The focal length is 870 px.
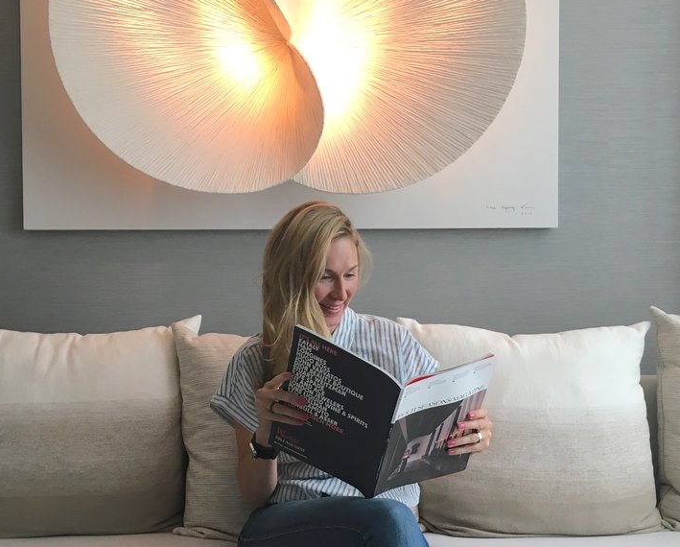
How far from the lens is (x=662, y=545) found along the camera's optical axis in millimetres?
1873

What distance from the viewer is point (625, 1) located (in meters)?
2.46

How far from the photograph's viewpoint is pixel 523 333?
97.3 inches

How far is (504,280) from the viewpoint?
247 centimetres

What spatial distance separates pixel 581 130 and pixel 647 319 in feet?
1.87

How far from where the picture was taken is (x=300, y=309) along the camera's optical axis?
5.46 feet

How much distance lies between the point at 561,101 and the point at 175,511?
150 cm

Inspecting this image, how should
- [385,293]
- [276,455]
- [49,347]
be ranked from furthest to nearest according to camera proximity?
[385,293]
[49,347]
[276,455]

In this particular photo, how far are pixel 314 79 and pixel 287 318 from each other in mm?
740

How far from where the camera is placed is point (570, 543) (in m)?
1.88

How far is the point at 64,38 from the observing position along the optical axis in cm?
215

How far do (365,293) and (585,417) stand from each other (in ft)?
2.32

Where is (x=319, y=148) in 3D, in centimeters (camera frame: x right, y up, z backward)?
(-5, 33, -229)

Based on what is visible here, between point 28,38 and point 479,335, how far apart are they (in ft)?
4.64

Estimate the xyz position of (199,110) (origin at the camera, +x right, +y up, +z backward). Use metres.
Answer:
(-0.36, 0.42, -2.23)

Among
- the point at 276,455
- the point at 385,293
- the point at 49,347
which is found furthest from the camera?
the point at 385,293

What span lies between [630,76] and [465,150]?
0.56 m

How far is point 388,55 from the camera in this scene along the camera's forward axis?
7.39 ft

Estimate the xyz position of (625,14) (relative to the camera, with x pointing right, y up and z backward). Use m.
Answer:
(0.78, 0.71, -2.46)

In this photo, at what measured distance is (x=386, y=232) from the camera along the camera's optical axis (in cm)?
244

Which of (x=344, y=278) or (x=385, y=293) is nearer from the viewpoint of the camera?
(x=344, y=278)

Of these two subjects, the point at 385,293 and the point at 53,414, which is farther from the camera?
the point at 385,293

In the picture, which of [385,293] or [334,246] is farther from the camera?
[385,293]
